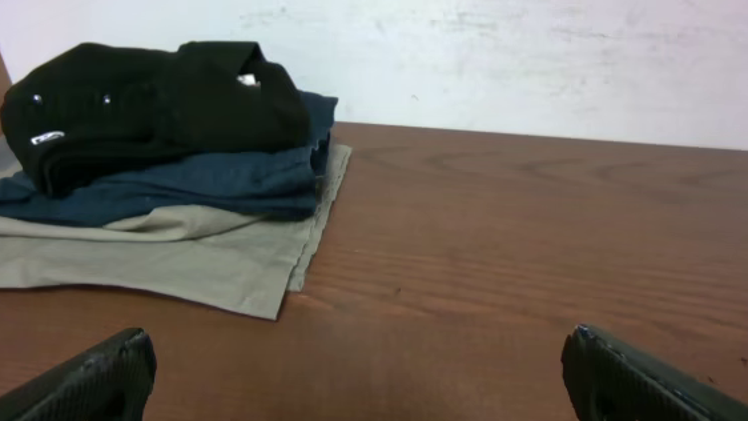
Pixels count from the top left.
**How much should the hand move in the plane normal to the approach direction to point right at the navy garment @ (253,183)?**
left: 9 centimeters / down: 7 centimeters

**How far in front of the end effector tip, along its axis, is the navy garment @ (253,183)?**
25 centimeters

